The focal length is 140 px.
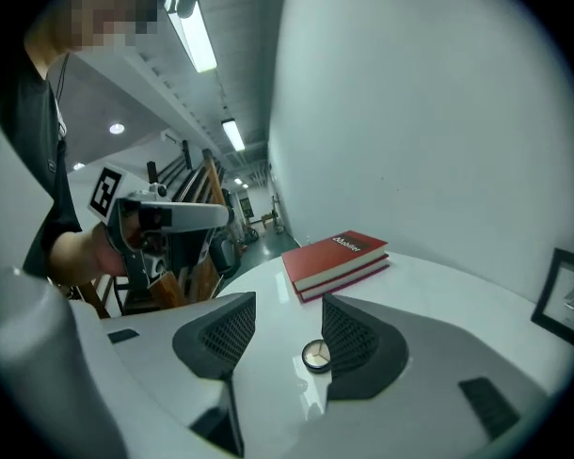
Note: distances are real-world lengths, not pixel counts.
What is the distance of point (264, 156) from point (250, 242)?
94.07 inches

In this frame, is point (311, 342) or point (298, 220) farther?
point (298, 220)

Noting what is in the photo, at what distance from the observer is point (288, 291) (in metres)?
0.362

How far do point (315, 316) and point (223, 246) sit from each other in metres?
2.135

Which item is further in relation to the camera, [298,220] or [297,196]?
[298,220]

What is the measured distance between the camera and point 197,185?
1.747m

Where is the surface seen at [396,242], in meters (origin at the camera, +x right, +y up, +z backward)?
(0.358, -0.044, -0.401)

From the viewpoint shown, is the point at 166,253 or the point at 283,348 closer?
the point at 166,253

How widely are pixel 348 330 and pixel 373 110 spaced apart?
527 millimetres

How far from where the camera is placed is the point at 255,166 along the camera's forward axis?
12.304ft

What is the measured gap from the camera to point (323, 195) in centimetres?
90.8

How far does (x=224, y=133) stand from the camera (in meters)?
2.326

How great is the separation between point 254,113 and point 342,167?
2.371 m

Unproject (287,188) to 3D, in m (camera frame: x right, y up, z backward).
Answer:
(0.008, 0.603, -2.040)

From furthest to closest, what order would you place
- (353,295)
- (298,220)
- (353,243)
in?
(298,220)
(353,243)
(353,295)

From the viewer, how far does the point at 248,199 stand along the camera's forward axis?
409.3 cm

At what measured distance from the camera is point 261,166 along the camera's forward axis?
12.412 ft

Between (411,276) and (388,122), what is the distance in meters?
0.401

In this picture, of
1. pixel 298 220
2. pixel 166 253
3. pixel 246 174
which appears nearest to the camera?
pixel 166 253

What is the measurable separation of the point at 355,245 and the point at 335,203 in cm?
46.3

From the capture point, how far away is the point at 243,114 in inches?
76.18

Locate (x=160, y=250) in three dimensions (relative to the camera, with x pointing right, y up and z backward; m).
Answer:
(-0.169, -0.030, -0.151)

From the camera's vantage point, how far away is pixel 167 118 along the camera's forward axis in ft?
3.714
